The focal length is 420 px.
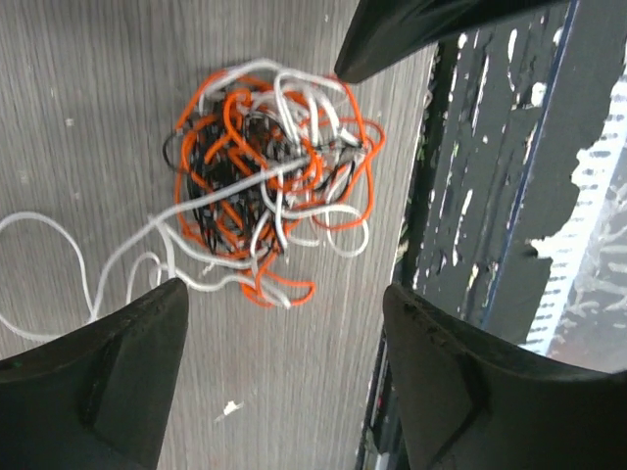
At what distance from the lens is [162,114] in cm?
19.1

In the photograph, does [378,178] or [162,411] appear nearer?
[162,411]

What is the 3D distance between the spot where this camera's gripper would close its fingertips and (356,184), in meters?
0.101

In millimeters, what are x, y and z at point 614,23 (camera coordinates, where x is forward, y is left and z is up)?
(233, -160, 112)

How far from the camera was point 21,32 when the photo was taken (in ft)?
0.536

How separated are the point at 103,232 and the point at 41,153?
0.046m

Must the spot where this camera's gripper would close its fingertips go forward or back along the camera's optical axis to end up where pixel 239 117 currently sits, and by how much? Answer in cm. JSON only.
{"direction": "forward", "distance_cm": 2.2}

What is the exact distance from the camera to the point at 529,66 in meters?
0.231

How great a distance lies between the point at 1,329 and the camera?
0.694 feet

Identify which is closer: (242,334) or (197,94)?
(197,94)

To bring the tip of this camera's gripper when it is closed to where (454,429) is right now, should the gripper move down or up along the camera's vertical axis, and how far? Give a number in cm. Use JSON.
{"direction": "down", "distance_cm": 2.1}

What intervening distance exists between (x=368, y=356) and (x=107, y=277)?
0.574 feet

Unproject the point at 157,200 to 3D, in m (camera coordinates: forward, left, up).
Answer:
(0.207, 0.078, 0.017)

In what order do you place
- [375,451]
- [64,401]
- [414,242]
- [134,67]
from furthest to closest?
1. [375,451]
2. [414,242]
3. [134,67]
4. [64,401]

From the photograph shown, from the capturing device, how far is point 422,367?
106mm

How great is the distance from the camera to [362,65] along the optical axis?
128 millimetres

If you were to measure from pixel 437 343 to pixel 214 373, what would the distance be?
7.83 inches

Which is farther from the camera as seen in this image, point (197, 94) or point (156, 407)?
point (197, 94)

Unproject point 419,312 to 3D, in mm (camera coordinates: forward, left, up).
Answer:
(111, -27, -20)

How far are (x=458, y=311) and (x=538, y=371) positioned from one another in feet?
0.766

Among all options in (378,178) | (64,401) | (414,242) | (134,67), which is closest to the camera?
(64,401)

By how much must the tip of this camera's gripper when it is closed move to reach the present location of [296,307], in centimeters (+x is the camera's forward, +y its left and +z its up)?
(10.8, 0.0, -2.6)

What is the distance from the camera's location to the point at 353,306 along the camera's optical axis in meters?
0.269

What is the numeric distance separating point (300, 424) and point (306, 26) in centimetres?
25.5

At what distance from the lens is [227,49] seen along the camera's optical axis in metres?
0.188

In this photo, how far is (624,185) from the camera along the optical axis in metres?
0.283

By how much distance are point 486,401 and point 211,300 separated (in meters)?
0.188
